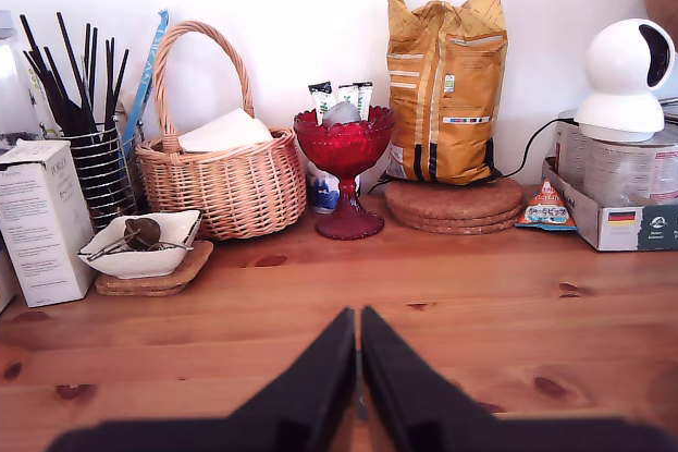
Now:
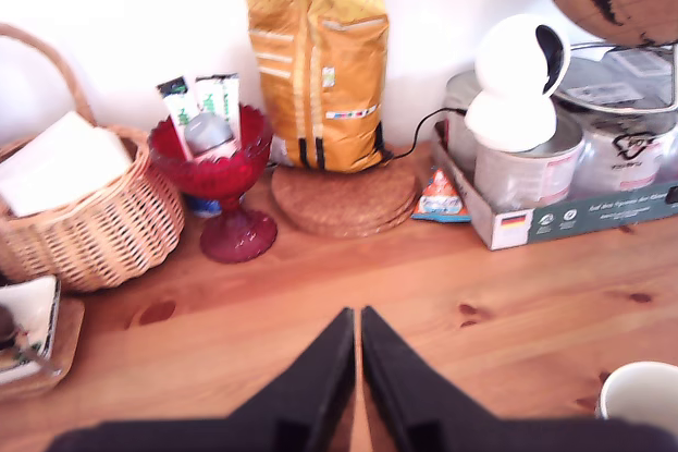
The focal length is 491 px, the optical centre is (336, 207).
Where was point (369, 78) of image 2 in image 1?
[485, 88]
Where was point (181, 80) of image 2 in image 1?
[328, 83]
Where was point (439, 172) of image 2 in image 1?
[546, 182]
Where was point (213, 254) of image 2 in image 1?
[325, 232]
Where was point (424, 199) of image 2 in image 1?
[530, 209]
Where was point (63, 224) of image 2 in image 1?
[218, 164]
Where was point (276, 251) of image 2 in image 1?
[381, 236]
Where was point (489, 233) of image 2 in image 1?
[596, 232]
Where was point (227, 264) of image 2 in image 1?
[336, 239]
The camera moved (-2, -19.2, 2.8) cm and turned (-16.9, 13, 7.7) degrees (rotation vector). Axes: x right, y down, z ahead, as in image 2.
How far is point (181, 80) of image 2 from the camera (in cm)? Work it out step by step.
In image 1: (328, 83)
Lens distortion: small
Corrected for the turn = (328, 83) rotated by (16.9, -13, -7.7) degrees = (174, -86)
Disparity in y = -86 - 80 = -166 px
Pixels from centre = -86 - 207 = -293 px
Depth = (focal length * move down - pixels from centre * move ahead) / disparity = (491 * (-19.2) - (-293) * 2.8) / (-166) = (-9427.2 - (-820.4)) / (-166) = -8606.8 / (-166) = 51.8 cm
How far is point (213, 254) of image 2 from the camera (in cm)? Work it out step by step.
In image 1: (325, 232)
Lens distortion: small
Corrected for the turn = (325, 232) rotated by (16.9, -13, -7.7) degrees = (202, 92)
Disparity in y = 92 - 254 = -162 px
Pixels from centre = 92 - 207 = -115 px
Depth = (focal length * move down - pixels from centre * move ahead) / disparity = (491 * (-19.2) - (-115) * 2.8) / (-162) = (-9427.2 - (-322)) / (-162) = -9105.2 / (-162) = 56.2 cm
